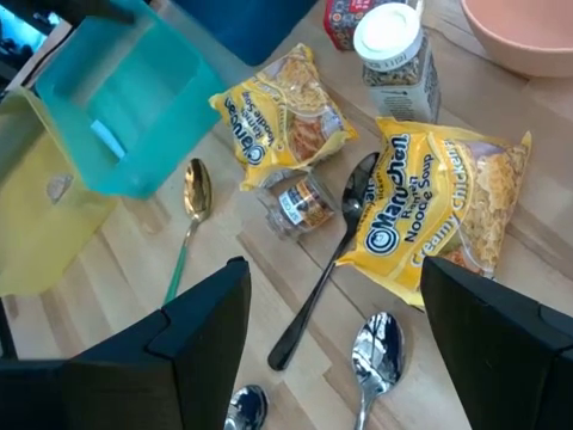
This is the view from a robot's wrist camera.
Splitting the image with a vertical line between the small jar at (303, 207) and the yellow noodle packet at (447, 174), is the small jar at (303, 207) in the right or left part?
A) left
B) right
A
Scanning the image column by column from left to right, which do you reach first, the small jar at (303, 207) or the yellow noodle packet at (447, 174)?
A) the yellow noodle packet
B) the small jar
B
